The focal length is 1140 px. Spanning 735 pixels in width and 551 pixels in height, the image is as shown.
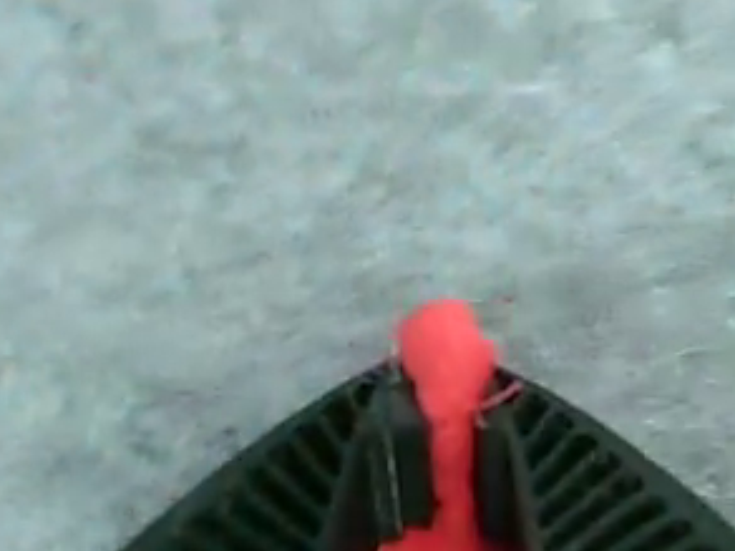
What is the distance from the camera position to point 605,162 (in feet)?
0.441

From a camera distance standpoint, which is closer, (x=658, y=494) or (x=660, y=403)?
(x=658, y=494)

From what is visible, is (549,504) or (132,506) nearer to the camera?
(549,504)

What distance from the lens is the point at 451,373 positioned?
13.5 centimetres

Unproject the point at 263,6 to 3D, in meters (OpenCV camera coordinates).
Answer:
(-0.011, -0.030, 0.127)

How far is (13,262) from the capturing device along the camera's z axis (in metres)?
0.138

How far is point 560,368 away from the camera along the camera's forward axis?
0.145 m

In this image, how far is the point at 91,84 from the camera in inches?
5.13

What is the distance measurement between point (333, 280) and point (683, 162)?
0.146 feet

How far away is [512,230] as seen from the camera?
138 mm

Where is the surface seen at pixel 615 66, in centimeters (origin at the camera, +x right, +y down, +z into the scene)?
(2.9, -2.4, 13.0)

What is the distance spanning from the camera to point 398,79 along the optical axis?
0.130m

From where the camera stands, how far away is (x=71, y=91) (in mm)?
131

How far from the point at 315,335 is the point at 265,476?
0.107 ft

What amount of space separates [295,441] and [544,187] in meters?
0.043

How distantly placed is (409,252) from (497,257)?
11 millimetres

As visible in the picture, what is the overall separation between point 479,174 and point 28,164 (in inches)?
2.00

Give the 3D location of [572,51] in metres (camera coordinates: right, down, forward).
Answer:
(0.024, -0.026, 0.129)

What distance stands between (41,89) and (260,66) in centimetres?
2.4

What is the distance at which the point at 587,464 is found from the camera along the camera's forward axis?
10.9cm
